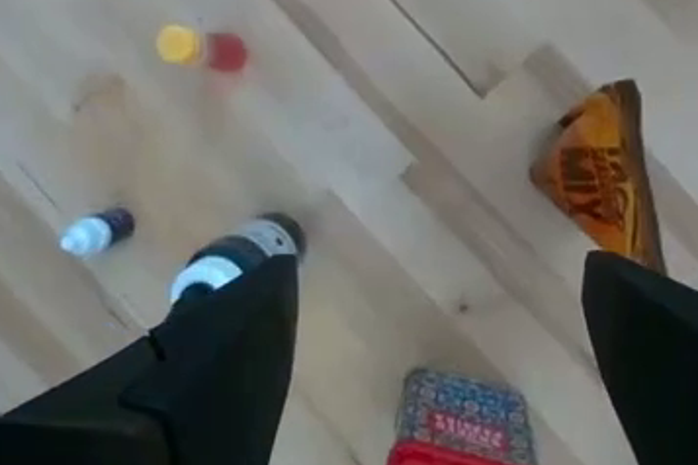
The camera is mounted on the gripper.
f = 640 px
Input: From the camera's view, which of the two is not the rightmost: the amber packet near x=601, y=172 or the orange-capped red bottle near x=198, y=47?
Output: The orange-capped red bottle.
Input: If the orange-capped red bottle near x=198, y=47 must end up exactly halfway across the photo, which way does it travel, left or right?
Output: Right.
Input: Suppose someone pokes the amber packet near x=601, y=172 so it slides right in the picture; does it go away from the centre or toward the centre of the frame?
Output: Away from the centre.
